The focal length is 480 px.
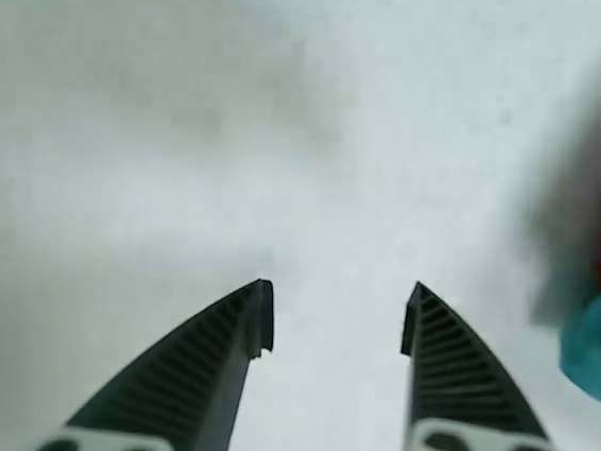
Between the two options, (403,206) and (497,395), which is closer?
(497,395)

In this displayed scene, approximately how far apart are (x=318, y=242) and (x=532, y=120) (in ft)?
0.267

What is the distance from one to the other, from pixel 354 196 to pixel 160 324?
0.083 meters

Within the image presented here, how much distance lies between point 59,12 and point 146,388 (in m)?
0.122

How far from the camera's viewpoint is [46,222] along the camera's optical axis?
0.164m

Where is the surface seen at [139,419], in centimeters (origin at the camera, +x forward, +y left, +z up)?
(8.3, 2.8, -3.3)

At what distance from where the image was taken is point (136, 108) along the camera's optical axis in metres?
0.157

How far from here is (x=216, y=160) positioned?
0.528 feet

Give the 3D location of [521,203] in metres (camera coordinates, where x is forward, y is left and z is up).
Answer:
(0.166, -0.076, 0.008)

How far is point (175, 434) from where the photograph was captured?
0.267ft

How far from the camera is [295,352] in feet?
0.588

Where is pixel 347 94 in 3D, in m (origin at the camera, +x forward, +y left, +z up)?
(0.157, -0.015, 0.042)

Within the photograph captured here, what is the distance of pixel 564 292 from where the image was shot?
174 millimetres

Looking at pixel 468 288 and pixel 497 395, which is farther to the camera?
pixel 468 288

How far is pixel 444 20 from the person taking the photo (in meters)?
0.152

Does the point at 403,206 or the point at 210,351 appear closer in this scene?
the point at 210,351

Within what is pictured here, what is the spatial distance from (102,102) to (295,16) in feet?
0.220

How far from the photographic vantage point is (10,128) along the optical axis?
0.157 m

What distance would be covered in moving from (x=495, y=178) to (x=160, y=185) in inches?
4.45

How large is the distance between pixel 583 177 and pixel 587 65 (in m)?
0.036

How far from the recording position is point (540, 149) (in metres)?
0.162
